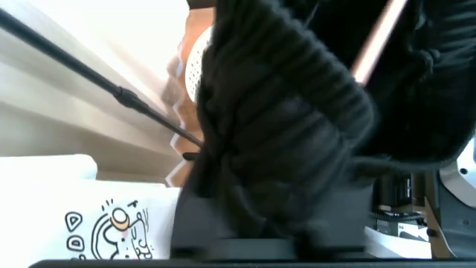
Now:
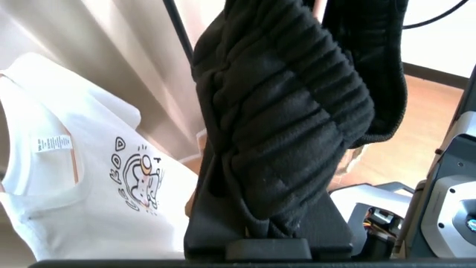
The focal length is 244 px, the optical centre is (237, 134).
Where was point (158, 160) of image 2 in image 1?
[135, 203]
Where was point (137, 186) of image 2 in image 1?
[117, 250]
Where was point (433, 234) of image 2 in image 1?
[458, 183]
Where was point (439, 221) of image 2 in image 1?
[460, 166]
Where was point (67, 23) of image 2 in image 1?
out of view
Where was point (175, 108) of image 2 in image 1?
[131, 130]
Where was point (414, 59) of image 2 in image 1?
out of view
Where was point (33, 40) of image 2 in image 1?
out of view
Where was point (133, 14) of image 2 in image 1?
[18, 55]
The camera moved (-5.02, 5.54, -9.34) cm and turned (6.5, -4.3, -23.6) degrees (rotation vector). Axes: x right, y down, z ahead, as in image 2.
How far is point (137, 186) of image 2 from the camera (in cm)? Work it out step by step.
Same point in image 1: (117, 250)
Lens distortion: small
Corrected for the turn = (117, 250) rotated by (-6.5, 4.3, 23.6) degrees = (92, 223)
Parallax in x = 92 − 137 = -45 px
Pixels from centre = 92 − 237 = -145 px
Depth = (focal length × move right − pixels from centre × move ahead) / parallax = (244 × (-5.02) − (-145) × (-9.34)) / (-45) = (-1224.88 − 1354.3) / (-45) = -2579.18 / (-45) = 57.3 cm
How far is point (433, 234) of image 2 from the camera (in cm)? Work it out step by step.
Same point in image 1: (458, 183)
Lens distortion: small
Corrected for the turn = (458, 183) rotated by (-6.5, 4.3, 23.6) degrees = (457, 317)
Parallax in y = 317 − 234 = 83 px
Pixels from centre = 317 − 134 = 183 px
Depth = (focal length × move down − pixels from centre × move ahead) / parallax = (244 × 5.54 − 183 × (-9.34)) / 83 = (1351.76 − (-1709.22)) / 83 = 3060.98 / 83 = 36.9 cm
